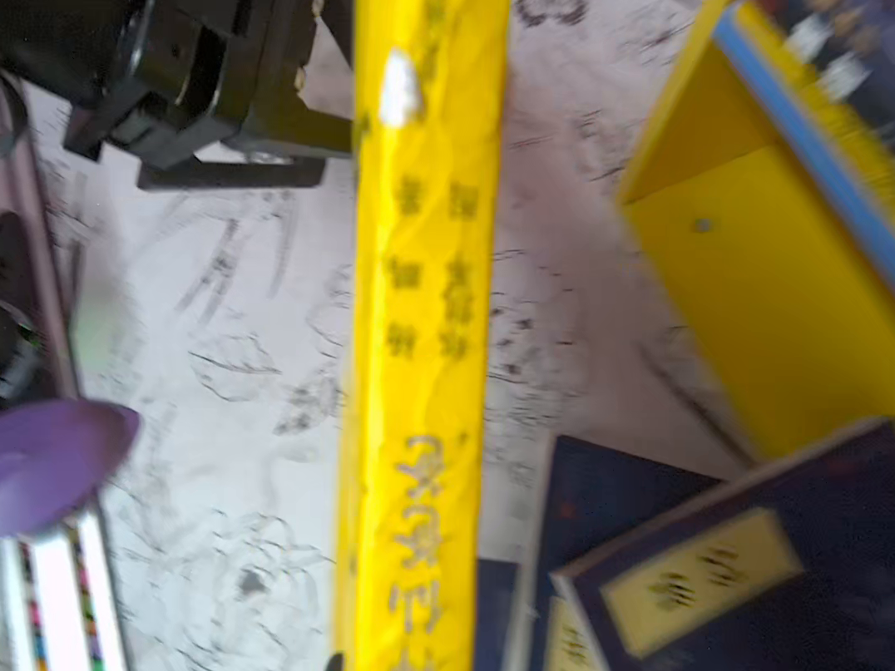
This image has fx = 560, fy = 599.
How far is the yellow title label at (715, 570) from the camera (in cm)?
27.9
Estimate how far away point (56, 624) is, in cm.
31.7
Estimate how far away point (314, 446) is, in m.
0.34
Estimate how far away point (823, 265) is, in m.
0.33
